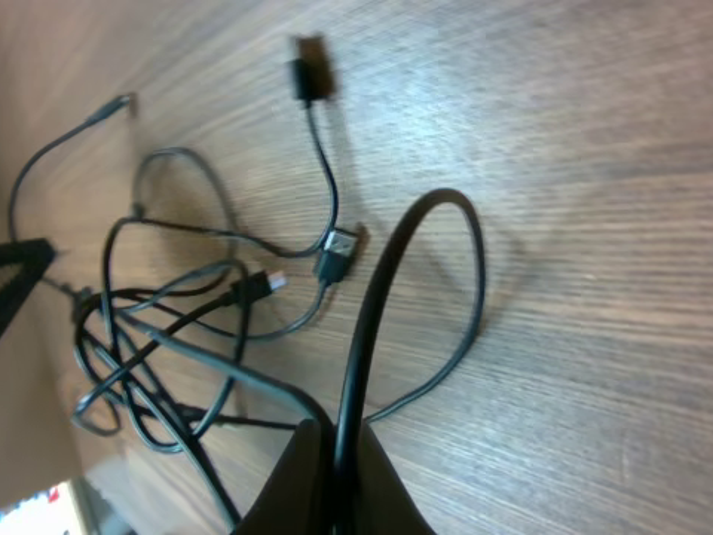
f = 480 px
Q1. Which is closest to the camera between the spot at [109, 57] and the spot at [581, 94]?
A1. The spot at [581, 94]

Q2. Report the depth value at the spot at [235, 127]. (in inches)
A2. About 10.8 inches

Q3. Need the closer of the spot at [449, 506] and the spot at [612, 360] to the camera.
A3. The spot at [612, 360]

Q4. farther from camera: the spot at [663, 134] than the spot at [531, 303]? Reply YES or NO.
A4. NO

